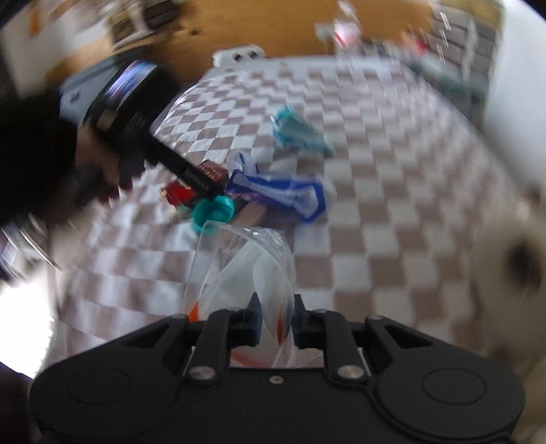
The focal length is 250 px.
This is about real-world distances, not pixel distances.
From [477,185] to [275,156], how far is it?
1.051 ft

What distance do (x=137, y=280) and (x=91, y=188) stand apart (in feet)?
0.388

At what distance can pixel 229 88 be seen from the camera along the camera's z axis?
1.815 feet

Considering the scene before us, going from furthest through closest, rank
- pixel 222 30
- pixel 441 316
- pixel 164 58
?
pixel 164 58, pixel 222 30, pixel 441 316

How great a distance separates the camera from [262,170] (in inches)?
13.48

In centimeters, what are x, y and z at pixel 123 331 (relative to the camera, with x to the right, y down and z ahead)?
(-16.0, 9.7, 21.4)

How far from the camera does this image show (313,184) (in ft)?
0.766

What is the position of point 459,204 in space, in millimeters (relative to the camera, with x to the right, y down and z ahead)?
(246, -45, 281)

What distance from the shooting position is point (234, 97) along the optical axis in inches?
20.46

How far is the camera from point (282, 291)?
11.8 cm

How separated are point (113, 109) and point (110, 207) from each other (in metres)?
0.223

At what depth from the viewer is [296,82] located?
54.3 cm

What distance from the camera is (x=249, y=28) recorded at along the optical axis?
103.5cm

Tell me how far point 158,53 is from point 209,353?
5.530ft

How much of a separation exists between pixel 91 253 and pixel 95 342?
13.2 centimetres

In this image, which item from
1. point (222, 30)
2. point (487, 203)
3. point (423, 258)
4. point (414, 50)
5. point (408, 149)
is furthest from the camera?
point (222, 30)

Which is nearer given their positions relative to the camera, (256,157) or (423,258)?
(423,258)

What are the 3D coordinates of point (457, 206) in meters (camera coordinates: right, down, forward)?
(0.240, -0.042, 0.280)

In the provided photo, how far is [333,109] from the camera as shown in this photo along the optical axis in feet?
1.471

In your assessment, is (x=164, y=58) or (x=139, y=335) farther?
(x=164, y=58)

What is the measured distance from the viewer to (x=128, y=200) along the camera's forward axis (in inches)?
13.23

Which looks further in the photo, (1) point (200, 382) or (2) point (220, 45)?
(2) point (220, 45)

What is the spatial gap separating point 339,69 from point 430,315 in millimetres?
632
